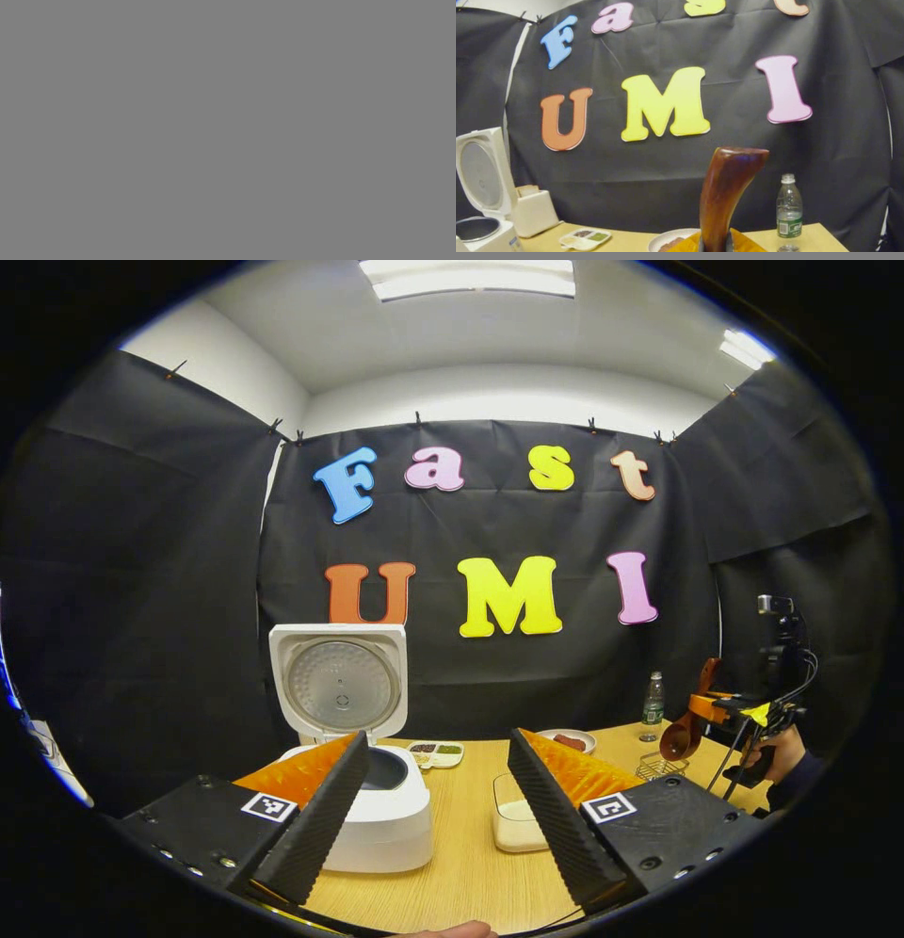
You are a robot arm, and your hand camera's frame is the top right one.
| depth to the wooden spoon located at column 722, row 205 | 108 millimeters |
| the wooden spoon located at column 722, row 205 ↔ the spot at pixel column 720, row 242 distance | 30 millimeters |
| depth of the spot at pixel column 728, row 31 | 843 millimeters |
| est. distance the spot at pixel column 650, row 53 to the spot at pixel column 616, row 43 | 205 millimeters |
